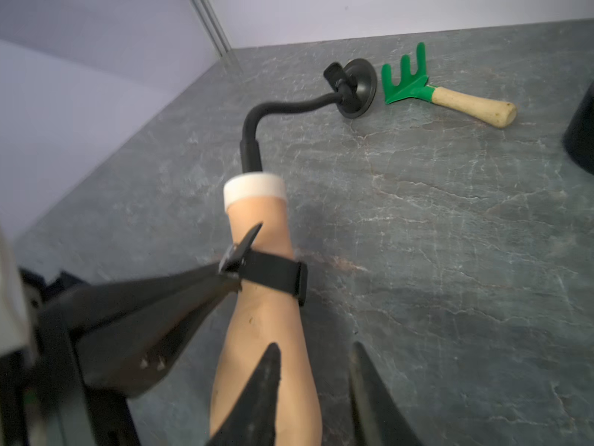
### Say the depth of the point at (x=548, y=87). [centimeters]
Measured from the camera, the point at (x=548, y=87) is 25.0 centimeters away.

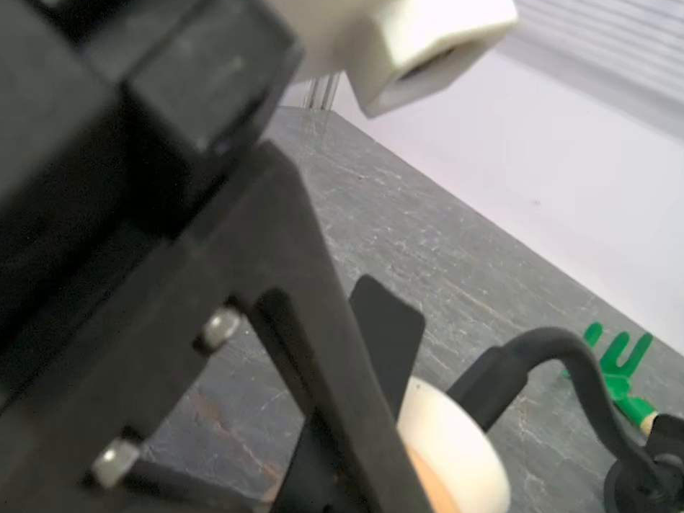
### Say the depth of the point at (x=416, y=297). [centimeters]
Measured from the camera, the point at (x=416, y=297) is 41.0 centimeters away.

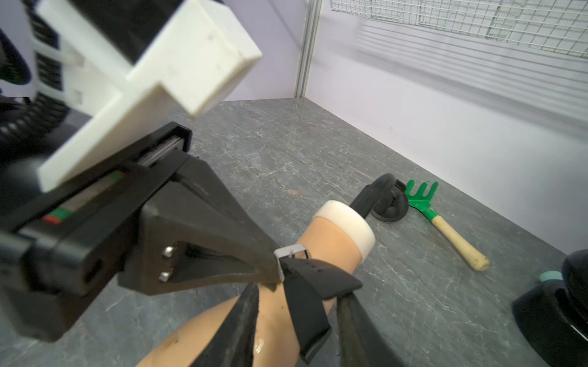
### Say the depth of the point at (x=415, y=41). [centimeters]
Measured from the camera, the point at (x=415, y=41) is 50.0 centimeters away.

